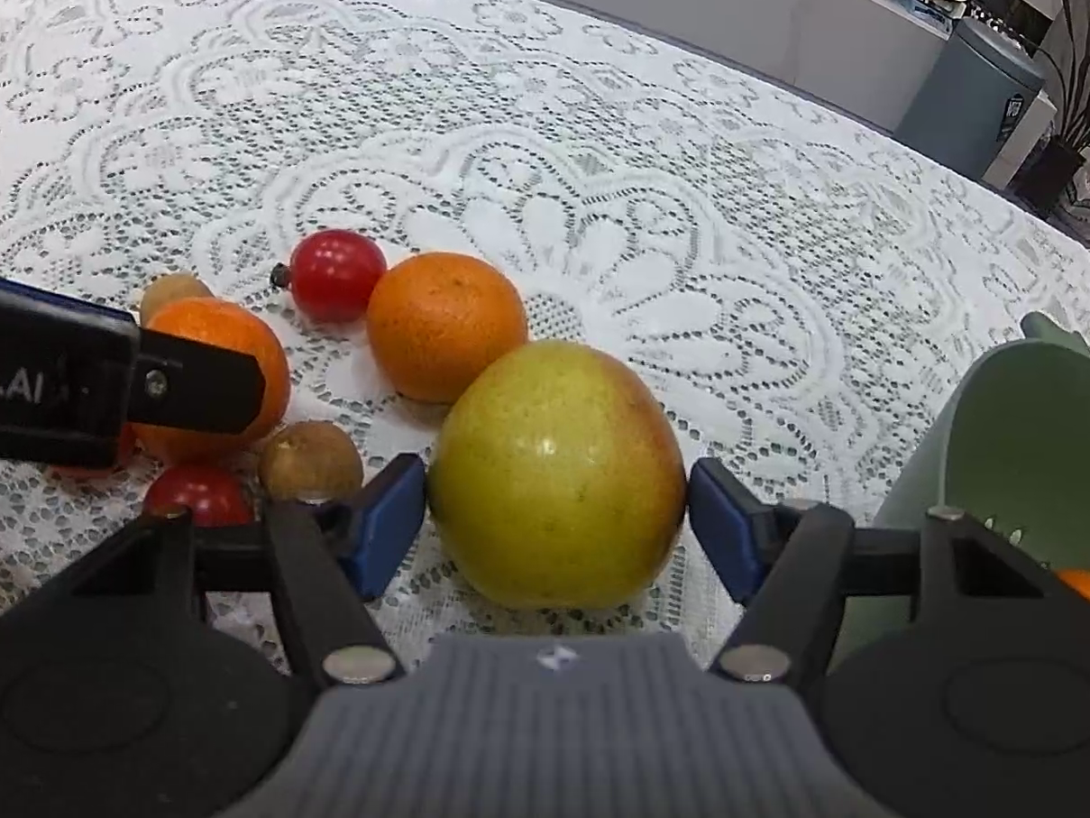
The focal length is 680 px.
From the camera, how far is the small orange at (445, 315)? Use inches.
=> 7.4
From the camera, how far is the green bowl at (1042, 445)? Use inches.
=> 7.8
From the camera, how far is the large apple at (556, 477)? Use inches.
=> 4.9
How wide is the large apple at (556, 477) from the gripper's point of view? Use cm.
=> 5.3
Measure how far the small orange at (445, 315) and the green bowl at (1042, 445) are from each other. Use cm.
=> 21.5
